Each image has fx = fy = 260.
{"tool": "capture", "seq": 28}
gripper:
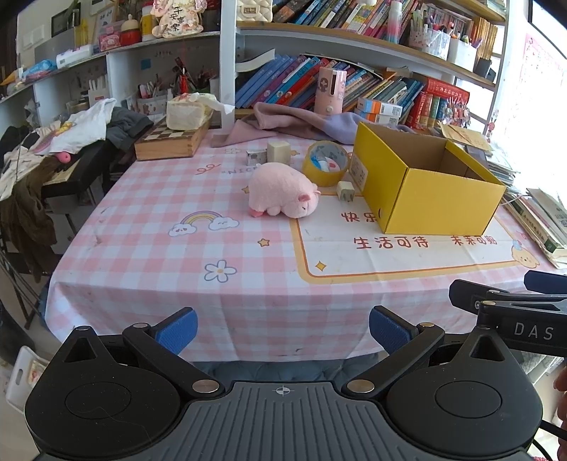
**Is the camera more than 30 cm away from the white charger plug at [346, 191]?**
Yes.

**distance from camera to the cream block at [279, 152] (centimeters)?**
~51.3 cm.

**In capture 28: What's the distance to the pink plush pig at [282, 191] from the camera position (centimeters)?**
~37.5 cm.

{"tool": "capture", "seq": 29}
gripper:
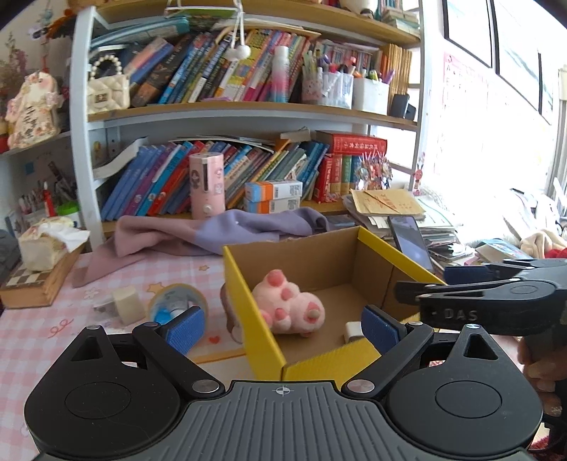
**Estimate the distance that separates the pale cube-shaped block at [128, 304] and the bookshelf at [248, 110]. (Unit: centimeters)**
~50.2 cm.

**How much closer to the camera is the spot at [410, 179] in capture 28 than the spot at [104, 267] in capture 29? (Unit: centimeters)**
12.8 cm.

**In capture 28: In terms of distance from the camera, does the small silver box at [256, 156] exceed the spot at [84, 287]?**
Yes.

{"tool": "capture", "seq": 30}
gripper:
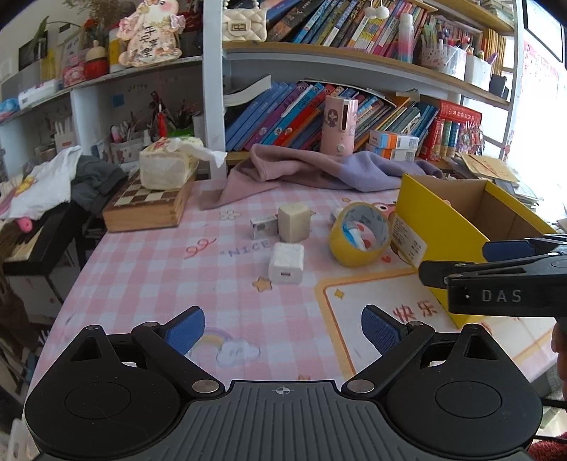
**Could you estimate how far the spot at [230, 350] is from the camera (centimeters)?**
~25.7 cm.

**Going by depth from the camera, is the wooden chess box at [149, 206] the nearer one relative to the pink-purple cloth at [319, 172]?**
Yes.

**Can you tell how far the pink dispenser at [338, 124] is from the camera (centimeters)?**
~58.0 cm.

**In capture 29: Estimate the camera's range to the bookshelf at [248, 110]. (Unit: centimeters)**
~58.1 cm.

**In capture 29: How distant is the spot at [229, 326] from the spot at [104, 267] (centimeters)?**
~31.0 cm.

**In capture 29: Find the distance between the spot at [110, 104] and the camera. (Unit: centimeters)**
~43.7 cm.

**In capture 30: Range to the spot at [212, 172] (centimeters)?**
~60.9 cm.

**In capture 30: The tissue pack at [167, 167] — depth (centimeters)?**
~42.3 cm.

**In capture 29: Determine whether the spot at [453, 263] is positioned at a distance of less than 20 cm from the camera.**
No.

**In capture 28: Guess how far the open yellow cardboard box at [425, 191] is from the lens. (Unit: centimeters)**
~34.6 cm.

